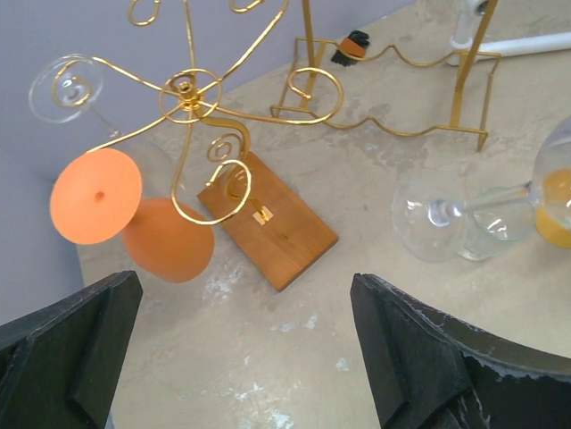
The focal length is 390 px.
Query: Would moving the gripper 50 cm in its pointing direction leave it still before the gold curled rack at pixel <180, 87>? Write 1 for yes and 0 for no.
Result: 0
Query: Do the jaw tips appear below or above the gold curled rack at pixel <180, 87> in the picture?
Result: below
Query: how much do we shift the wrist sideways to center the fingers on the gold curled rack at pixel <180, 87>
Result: left 6.2 cm
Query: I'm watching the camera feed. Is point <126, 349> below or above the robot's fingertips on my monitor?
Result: below
